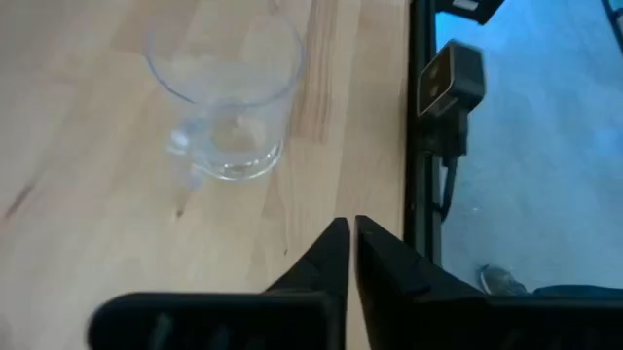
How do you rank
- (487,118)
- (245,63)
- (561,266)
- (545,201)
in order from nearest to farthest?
(245,63)
(561,266)
(545,201)
(487,118)

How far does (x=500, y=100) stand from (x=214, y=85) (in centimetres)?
148.4

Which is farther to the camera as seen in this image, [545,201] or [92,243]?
[545,201]

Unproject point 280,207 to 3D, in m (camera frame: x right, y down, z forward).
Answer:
(-0.023, 0.020, 0.214)

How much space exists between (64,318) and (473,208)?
117.5cm

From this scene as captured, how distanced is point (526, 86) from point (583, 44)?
609 mm

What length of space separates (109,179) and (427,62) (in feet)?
0.904

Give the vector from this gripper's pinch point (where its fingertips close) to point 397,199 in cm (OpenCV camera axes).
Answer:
(5.3, -0.3, 12.8)

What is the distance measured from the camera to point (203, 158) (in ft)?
0.711

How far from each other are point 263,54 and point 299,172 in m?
0.112

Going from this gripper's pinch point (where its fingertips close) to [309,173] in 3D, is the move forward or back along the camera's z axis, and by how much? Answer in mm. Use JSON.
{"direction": "forward", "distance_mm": 120}

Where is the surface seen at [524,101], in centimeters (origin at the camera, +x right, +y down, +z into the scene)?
(95.2, -34.7, 141.6)

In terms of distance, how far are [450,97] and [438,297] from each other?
0.191m

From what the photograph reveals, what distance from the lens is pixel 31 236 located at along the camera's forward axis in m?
0.176

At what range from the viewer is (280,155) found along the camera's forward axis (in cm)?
23.1

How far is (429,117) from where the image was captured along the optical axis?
0.237m

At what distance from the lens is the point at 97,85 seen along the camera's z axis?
8.77 inches

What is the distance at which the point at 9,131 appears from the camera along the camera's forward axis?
197 millimetres

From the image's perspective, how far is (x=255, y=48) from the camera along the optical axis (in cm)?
26.6

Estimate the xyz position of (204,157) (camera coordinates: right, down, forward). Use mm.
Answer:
(-76, -15, 217)

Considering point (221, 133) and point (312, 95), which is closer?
point (221, 133)

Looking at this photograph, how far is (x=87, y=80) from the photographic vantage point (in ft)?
0.729

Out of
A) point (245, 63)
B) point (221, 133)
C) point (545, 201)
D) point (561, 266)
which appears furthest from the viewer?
point (545, 201)

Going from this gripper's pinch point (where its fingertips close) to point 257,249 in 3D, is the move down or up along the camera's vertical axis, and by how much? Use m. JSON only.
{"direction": "down", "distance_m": 0.026}

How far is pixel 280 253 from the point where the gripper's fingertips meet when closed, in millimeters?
102

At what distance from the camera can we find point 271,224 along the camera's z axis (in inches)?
8.21

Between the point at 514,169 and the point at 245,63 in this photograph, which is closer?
the point at 245,63
